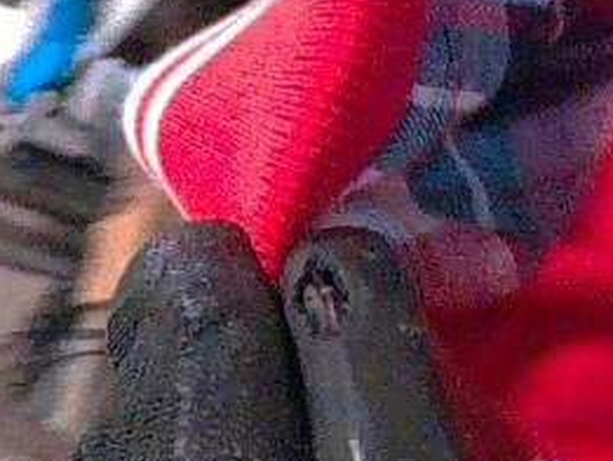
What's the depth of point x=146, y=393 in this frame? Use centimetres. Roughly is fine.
It's 7 cm away.
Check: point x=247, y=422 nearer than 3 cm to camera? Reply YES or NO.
NO
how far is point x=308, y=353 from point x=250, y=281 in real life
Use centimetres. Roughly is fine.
That's roughly 1 cm.
